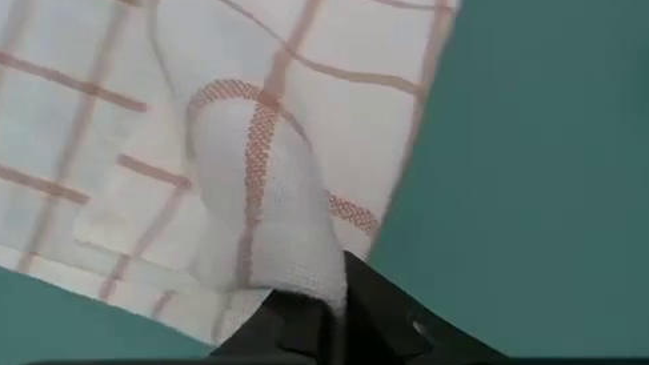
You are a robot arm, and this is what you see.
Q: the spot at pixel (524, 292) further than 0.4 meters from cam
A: no
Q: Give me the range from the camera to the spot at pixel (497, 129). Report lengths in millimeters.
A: 310 millimeters, roughly.
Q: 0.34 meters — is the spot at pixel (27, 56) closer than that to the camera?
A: yes
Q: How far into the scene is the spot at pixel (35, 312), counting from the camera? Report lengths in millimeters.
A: 222 millimeters from the camera.
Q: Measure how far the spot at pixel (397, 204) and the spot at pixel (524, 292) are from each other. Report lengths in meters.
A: Looks like 0.103 meters.
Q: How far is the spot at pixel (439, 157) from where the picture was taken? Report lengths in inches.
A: Its depth is about 11.7 inches.
